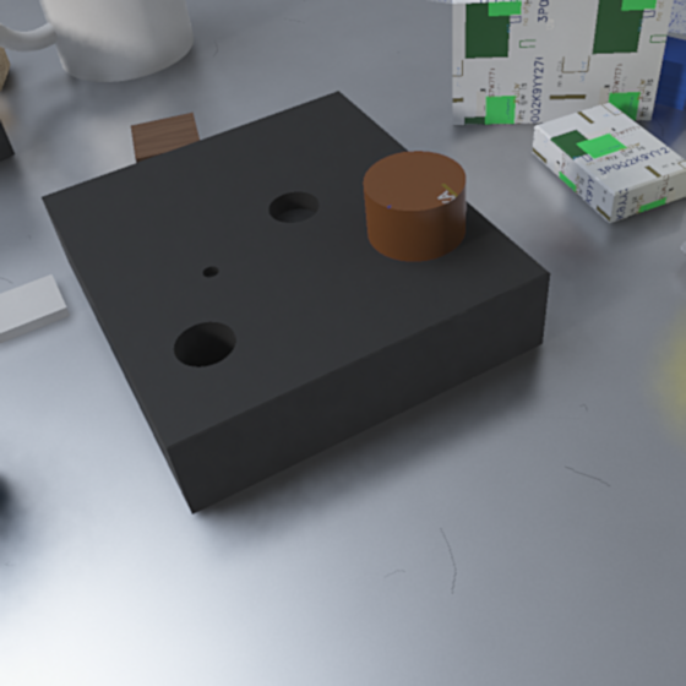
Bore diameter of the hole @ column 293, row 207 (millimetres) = 18
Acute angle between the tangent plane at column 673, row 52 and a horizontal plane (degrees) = 0
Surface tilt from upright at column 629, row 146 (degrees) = 90
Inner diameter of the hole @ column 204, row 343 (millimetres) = 19
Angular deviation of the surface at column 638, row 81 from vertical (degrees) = 0
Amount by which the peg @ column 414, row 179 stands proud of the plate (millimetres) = 20
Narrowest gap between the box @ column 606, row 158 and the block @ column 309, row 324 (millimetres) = 59
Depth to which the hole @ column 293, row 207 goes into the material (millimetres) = 8
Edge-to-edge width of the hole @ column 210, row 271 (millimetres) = 5
